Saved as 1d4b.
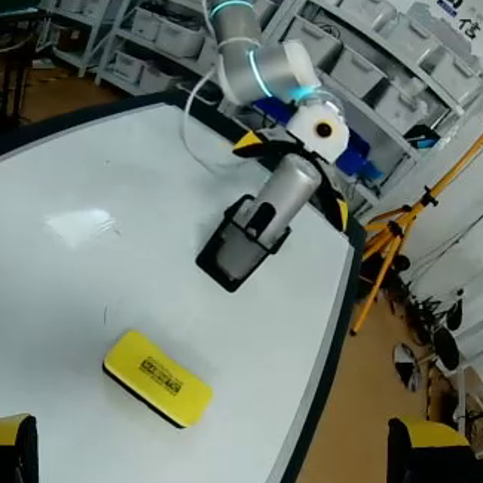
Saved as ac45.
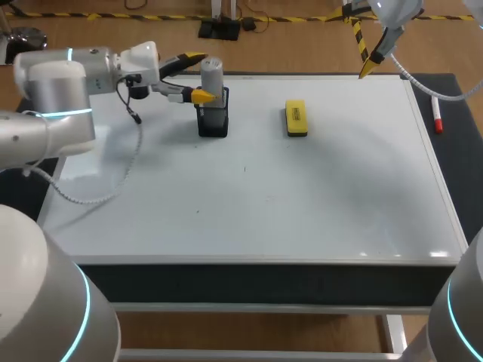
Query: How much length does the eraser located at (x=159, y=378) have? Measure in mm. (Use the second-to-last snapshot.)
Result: 111
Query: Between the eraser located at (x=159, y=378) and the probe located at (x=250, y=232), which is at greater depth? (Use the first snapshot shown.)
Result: probe
